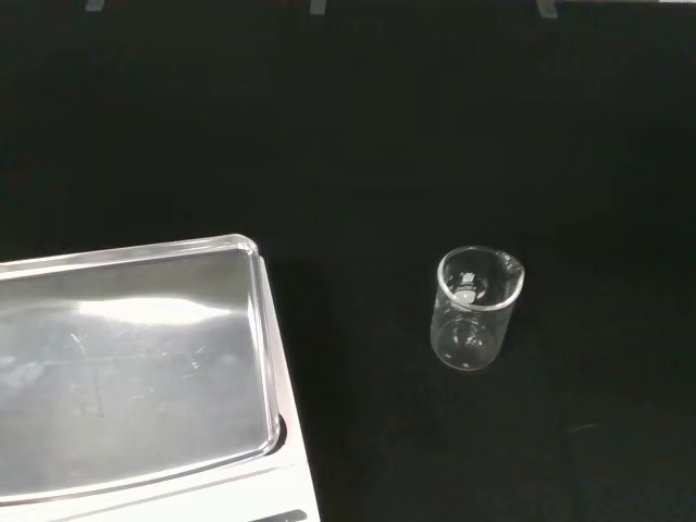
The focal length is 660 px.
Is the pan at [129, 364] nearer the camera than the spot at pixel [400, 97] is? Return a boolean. true
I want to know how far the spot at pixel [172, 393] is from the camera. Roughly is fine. 37 cm.
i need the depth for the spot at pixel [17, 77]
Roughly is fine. 69 cm, roughly.
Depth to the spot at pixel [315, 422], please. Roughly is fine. 44 cm, roughly.
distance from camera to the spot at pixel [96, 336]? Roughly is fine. The spot at pixel [96, 336] sits about 40 cm away.
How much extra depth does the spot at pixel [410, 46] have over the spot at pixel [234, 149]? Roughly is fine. The spot at pixel [410, 46] is 12 cm farther back.
